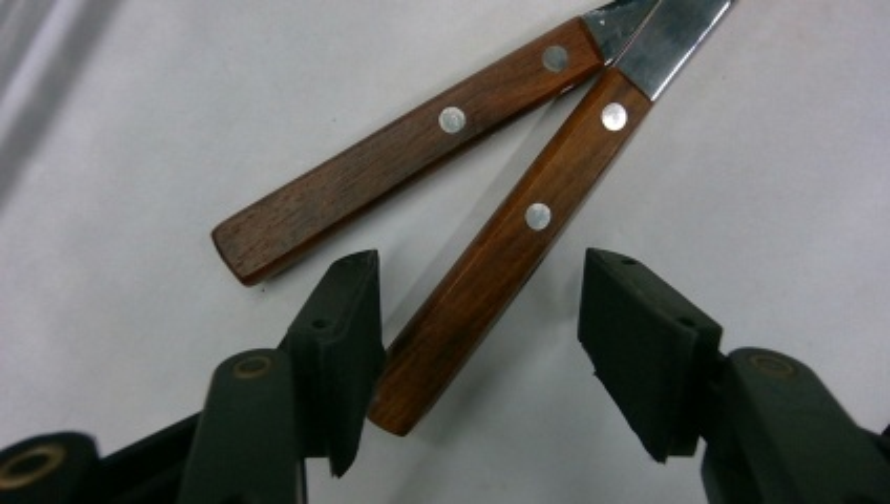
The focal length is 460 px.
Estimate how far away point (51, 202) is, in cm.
11.0
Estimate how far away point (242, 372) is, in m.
0.063
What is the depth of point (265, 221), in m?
0.104
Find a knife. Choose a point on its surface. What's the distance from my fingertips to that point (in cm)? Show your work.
Where the fingertips would meet: at (483, 282), depth: about 11.4 cm
Knife: at (437, 341), depth: about 10.6 cm
Forward = object depth - fingertip depth = 10.6 - 11.4 = -0.8 cm
Right of the fingertips: about -1.1 cm
Down from the fingertips: about 1.3 cm
Distance = sqrt(forward^2 + right^2 + down^2) = sqrt((-0.8)^2 + (-1.1)^2 + 1.3^2) = 1.9 cm
